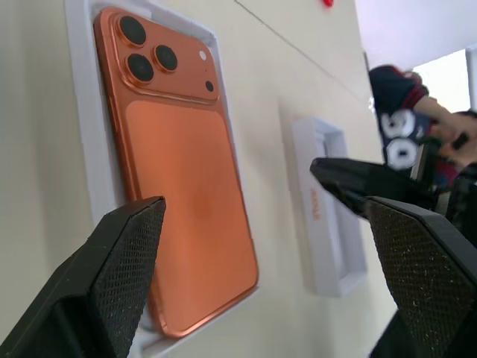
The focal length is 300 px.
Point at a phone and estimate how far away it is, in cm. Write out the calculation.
Pixel: (168, 115)
Opposite edges: (149, 20), (209, 320)
Size in the image = √((209 − 149)² + (320 − 20)²) = 306 px
Physical size ≈ 16.0 cm
Distance = focal length × physical size / size in the image = 300 × 16.0 / 306 = 15.7 cm
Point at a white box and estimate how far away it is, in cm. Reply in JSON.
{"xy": [103, 177], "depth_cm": 13.5}
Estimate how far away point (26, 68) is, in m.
0.128
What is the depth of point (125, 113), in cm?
13.4
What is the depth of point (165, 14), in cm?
17.3
